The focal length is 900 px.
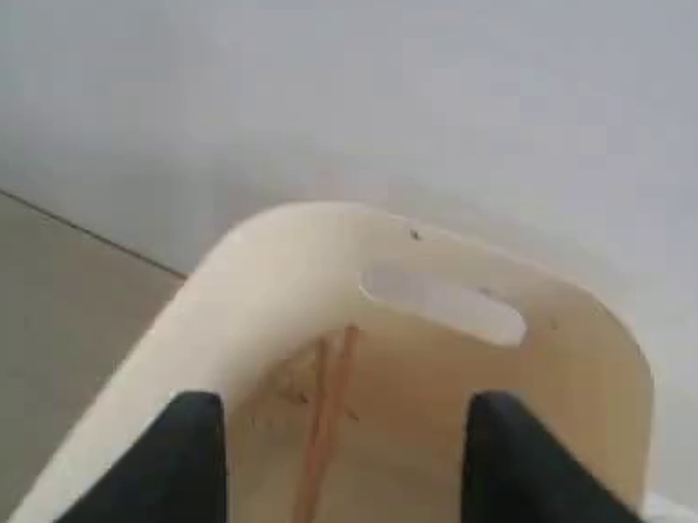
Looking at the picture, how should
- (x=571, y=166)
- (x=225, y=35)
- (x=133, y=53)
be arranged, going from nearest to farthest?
(x=571, y=166) → (x=225, y=35) → (x=133, y=53)

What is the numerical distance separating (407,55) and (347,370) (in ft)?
0.584

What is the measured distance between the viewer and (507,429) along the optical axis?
0.343 feet

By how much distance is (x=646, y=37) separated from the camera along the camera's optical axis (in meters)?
0.302

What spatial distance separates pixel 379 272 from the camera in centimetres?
41.1

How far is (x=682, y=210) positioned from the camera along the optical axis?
0.346 metres

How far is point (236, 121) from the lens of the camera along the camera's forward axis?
1.393 ft

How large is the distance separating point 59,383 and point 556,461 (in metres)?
0.415

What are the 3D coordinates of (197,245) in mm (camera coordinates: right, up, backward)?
(-85, 9, -504)

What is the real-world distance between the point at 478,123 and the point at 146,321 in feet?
0.779

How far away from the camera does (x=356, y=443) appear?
0.467 meters

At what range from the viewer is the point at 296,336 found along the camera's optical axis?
0.440 metres

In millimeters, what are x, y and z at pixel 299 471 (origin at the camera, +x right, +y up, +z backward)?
(-24, -103, -453)

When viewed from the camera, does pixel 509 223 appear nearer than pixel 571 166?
No

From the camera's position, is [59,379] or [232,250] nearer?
[232,250]

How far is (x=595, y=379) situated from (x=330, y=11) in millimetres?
183

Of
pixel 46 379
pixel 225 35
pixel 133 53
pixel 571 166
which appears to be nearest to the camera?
pixel 571 166

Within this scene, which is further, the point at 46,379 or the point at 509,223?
the point at 46,379

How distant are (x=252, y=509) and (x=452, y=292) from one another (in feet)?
0.468

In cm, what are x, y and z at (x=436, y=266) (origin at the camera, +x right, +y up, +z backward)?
(3.8, -0.2, -39.5)

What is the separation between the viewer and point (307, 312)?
1.404ft

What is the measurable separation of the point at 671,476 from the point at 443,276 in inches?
6.42

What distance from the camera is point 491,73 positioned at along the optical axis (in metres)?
0.341
